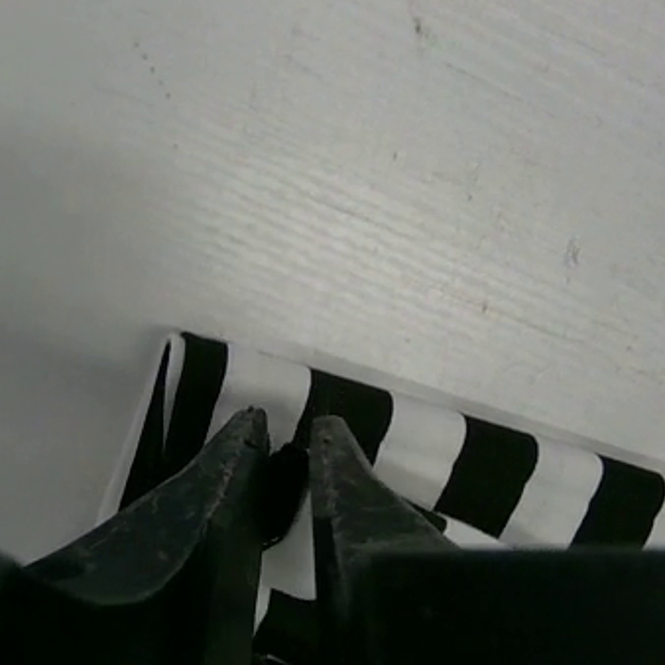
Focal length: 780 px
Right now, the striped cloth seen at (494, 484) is 0.063m from the gripper tips.
